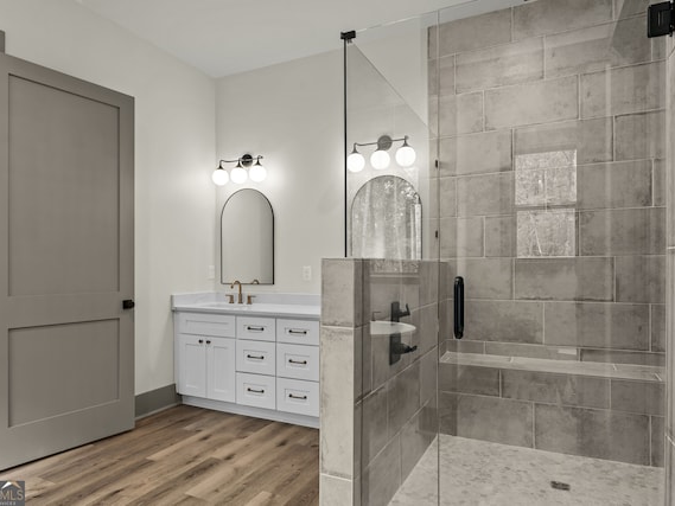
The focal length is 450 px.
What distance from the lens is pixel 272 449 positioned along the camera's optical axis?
109 inches

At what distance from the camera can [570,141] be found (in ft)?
5.22

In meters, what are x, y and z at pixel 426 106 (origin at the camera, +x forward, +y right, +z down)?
(1.85, 0.36, -0.60)

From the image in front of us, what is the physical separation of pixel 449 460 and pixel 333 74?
3.03 metres

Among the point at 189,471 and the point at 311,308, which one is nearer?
the point at 189,471

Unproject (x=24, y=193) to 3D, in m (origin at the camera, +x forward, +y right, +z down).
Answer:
(2.52, -1.78, -0.34)

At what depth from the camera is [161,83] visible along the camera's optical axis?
3.60 m

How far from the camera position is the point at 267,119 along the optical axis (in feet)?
12.9

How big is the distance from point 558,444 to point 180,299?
2.99 meters

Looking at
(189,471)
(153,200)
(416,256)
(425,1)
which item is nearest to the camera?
(416,256)

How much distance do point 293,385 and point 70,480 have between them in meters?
1.39

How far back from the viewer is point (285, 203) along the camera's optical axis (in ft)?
12.6

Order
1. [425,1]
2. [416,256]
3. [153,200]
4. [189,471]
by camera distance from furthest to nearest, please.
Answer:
[153,200]
[425,1]
[189,471]
[416,256]

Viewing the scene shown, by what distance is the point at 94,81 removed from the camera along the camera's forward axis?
3.07m

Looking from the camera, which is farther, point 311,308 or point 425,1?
point 311,308

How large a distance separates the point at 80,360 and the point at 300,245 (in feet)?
5.89

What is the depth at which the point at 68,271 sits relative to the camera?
2719 millimetres

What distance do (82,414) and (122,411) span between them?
29 centimetres

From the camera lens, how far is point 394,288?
1.65 metres

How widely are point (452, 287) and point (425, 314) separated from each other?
156 mm

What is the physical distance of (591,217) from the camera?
156 centimetres

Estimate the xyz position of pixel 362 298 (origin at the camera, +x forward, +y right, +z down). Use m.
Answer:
(1.50, 0.08, 0.15)

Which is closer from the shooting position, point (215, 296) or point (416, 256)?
point (416, 256)
